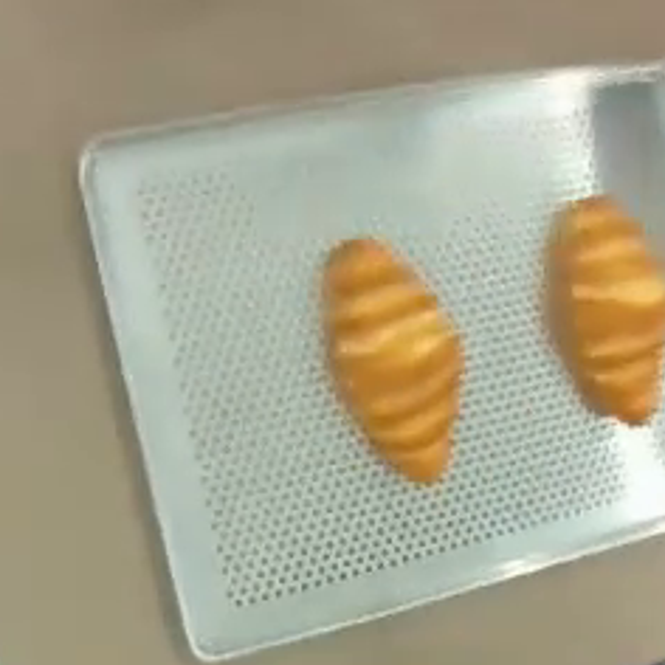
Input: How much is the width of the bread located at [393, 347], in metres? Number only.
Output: 0.073
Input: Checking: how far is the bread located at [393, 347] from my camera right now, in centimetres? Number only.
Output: 55.6
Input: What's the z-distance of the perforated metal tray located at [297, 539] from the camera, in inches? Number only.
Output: 23.6
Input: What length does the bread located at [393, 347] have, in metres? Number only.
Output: 0.130
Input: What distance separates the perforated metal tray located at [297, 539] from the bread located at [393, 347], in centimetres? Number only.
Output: 12.9
